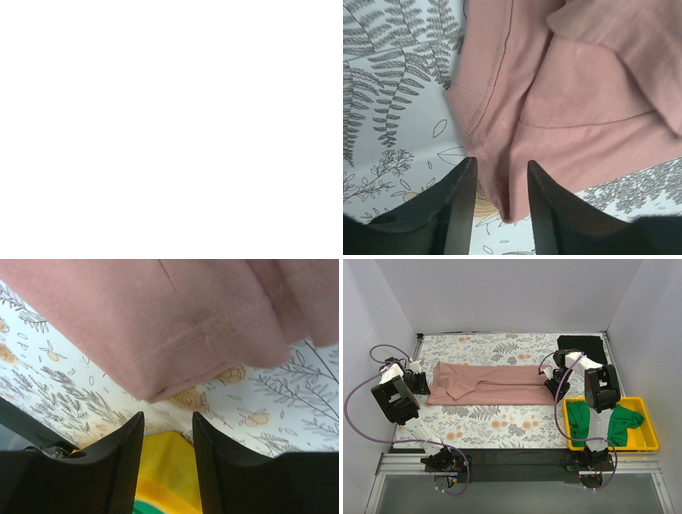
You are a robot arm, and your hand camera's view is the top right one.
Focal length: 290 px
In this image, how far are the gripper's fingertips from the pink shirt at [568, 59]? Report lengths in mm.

67mm away.

